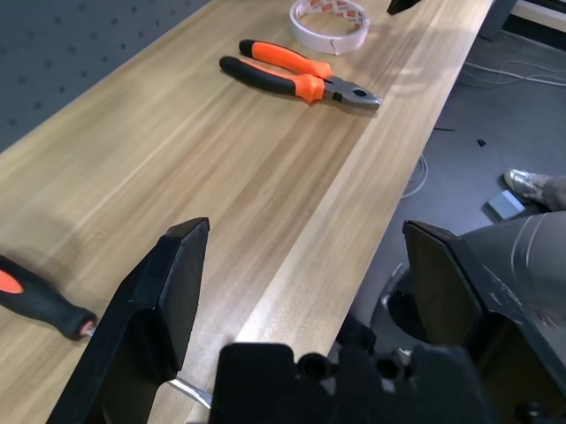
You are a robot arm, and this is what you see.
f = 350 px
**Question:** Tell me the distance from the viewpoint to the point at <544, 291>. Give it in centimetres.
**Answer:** It's 28.6cm away.

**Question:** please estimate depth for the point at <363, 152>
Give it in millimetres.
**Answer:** The depth is 292mm.

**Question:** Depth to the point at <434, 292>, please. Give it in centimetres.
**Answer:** The point at <434, 292> sits about 9.8cm away.

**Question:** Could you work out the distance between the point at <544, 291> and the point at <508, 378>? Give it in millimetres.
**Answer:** Looks like 278mm.

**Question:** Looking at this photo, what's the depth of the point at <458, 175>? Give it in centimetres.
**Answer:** Around 106.5cm.

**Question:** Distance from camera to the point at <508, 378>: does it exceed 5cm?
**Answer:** yes

